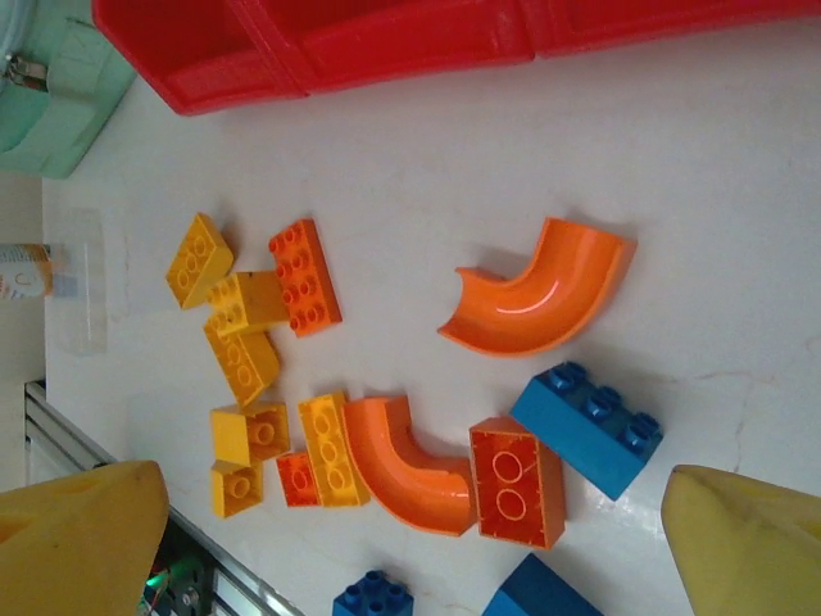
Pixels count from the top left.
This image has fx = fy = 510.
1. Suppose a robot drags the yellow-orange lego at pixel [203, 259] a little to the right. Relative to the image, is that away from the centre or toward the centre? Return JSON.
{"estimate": "toward the centre"}
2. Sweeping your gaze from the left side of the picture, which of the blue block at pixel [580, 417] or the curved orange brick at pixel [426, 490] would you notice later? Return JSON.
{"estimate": "the blue block"}
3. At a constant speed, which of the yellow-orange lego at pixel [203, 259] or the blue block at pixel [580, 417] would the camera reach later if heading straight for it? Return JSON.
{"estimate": "the yellow-orange lego"}
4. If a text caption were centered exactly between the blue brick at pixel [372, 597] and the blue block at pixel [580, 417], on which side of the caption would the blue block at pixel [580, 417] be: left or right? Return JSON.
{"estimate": "right"}
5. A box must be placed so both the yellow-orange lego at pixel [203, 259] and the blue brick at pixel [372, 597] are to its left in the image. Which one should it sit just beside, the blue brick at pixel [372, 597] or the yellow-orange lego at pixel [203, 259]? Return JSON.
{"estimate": "the blue brick"}
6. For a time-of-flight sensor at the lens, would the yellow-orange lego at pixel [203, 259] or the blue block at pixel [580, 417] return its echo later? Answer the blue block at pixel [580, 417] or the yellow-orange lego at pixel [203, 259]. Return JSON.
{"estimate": "the yellow-orange lego"}
